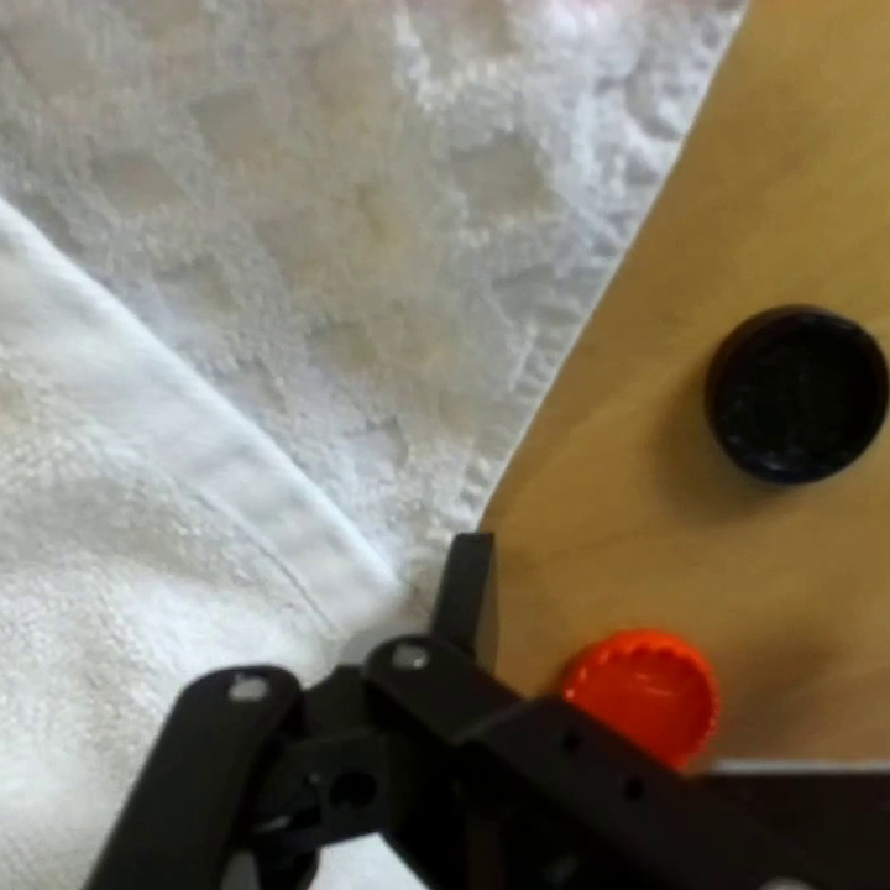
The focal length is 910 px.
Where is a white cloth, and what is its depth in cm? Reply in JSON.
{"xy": [120, 496], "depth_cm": 13.8}
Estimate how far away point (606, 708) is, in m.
0.178
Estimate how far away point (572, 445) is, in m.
0.161
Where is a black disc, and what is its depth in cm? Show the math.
Location: (796, 381)
Edges: (706, 395), (889, 395)
Apparent size = 889 - 706 = 183 px
Real size ≈ 3.2 cm
Distance = focal length · real size / apparent size = 910 · 3.2 / 183 = 15.9 cm
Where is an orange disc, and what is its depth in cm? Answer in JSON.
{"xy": [643, 684], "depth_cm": 17.7}
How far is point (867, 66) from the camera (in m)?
0.141
